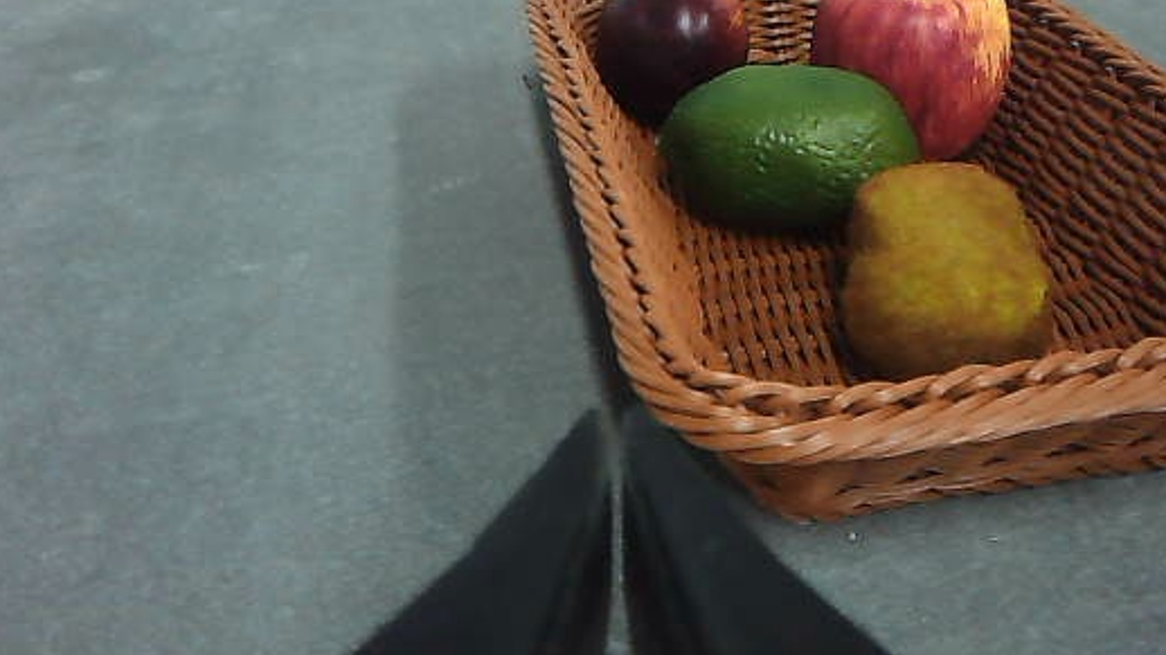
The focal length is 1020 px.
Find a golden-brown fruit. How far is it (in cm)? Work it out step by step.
Location: (944, 271)
Edges: (845, 270), (1047, 270)
Span in pixels = 1047 - 845 = 202 px
Physical span ≈ 5.1 cm
Depth = focal length × physical span / span in pixels = 1020 × 5.1 / 202 = 25.8 cm
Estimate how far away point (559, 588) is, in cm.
8.3
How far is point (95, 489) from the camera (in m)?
0.277
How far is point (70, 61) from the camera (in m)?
0.514
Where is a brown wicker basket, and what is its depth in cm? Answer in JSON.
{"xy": [1142, 158], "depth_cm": 32.1}
